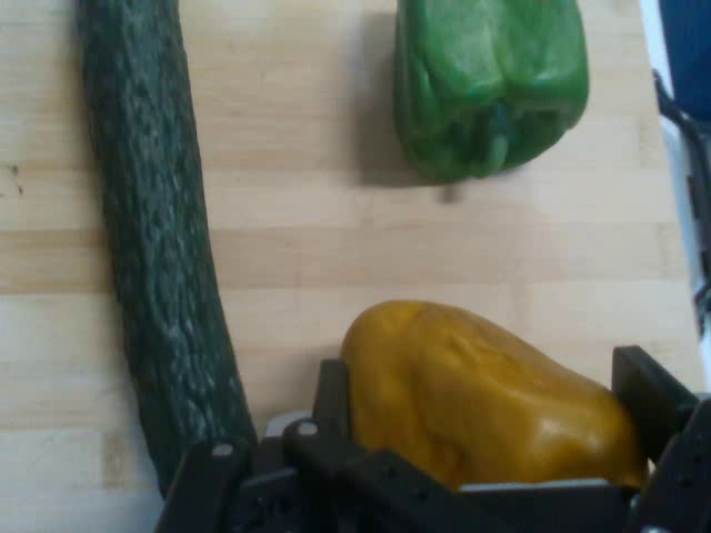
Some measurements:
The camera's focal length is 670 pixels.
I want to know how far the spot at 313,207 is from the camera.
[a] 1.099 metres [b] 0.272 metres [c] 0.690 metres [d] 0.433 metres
b

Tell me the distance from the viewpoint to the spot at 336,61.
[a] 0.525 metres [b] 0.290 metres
b

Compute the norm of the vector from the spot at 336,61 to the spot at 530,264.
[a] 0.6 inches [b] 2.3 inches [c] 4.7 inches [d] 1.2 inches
c

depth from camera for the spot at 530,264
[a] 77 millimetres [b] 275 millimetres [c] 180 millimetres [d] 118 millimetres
b

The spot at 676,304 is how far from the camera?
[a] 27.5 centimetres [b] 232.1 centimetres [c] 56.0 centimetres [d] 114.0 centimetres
a

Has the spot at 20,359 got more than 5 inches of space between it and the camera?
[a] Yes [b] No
a

